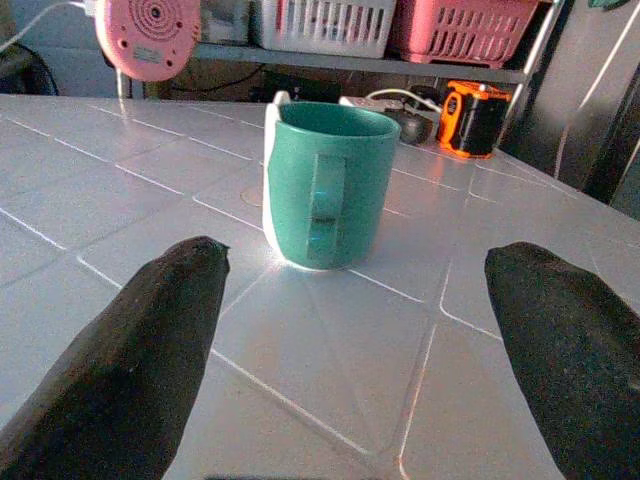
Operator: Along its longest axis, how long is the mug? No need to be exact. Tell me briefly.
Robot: Around 11 centimetres long.
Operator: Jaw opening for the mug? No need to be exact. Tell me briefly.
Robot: Maybe 8 centimetres.
